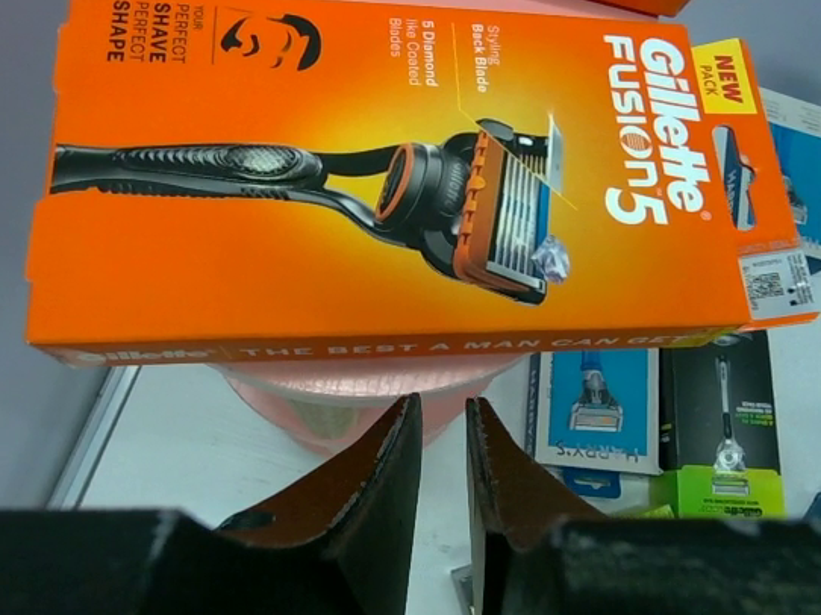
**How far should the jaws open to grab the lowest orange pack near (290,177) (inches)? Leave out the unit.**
3.9

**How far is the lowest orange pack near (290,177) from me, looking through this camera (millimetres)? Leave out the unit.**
150

